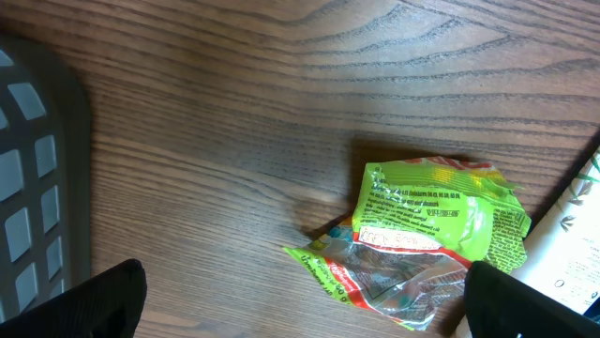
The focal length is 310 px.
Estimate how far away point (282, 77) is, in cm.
18.8
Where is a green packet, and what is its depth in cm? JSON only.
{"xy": [441, 219], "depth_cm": 16.0}
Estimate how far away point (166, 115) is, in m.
0.204
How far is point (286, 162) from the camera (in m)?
0.211
